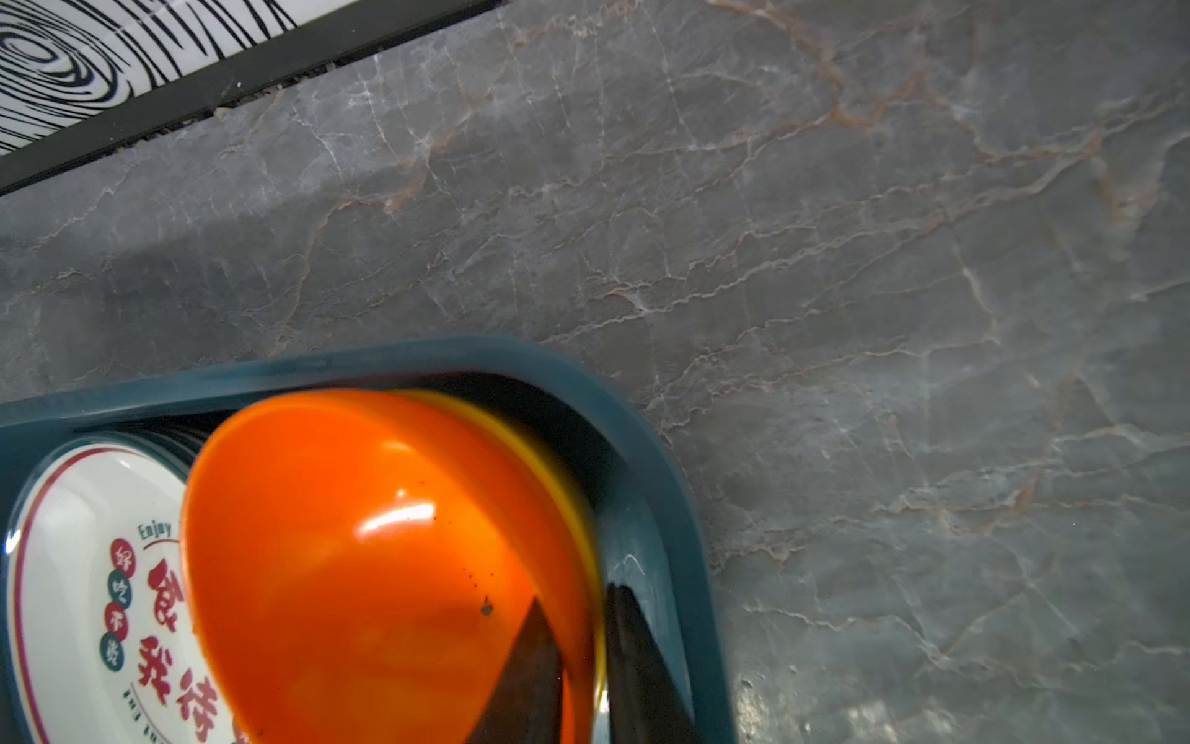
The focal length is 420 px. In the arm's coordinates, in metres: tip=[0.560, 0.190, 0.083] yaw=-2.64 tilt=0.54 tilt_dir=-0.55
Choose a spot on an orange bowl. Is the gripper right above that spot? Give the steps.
Orange bowl: at (354, 547)
Where the gripper would land: (627, 509)
Error right in the picture ≈ -0.067 m
Error up in the picture ≈ 0.003 m
Picture right, in the arm's axes = (cos(yaw), sin(yaw)) = (cos(-2.64), sin(-2.64)) = (-0.877, -0.481)
Picture up, in the arm's axes = (-sin(yaw), cos(yaw)) = (0.481, -0.877)
Move = error right × picture right + error up × picture up = -0.067 × (-0.877, -0.481) + 0.003 × (0.481, -0.877) = (0.060, 0.030) m
New position = tip + move = (0.560, 0.190) + (0.060, 0.030) = (0.620, 0.220) m
Length of the move = √(0.060² + 0.030²) = 0.067 m
Lined up (within 0.02 m)? 0.067 ≥ 0.02, so no
